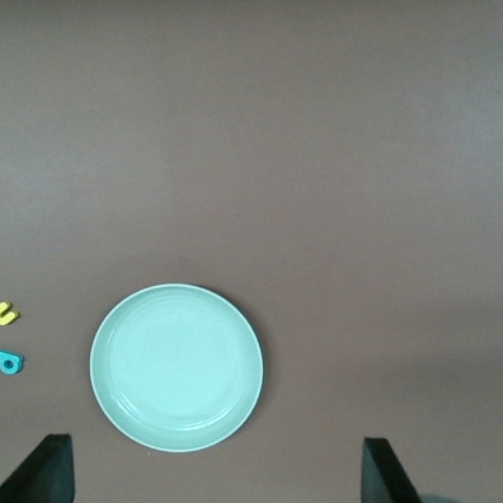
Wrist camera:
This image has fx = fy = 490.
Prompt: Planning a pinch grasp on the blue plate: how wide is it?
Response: 0.197 m

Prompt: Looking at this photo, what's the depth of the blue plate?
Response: 0.579 m

